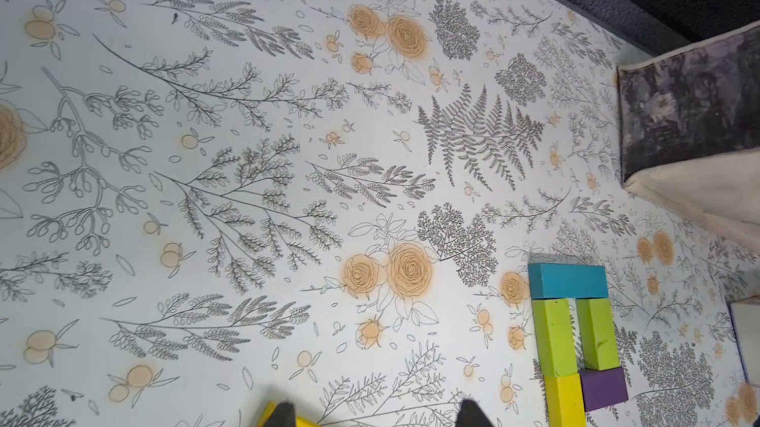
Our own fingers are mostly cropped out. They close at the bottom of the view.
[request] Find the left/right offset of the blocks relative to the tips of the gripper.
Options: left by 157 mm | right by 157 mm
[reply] right by 157 mm
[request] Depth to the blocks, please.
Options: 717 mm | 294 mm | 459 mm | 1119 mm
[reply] 294 mm
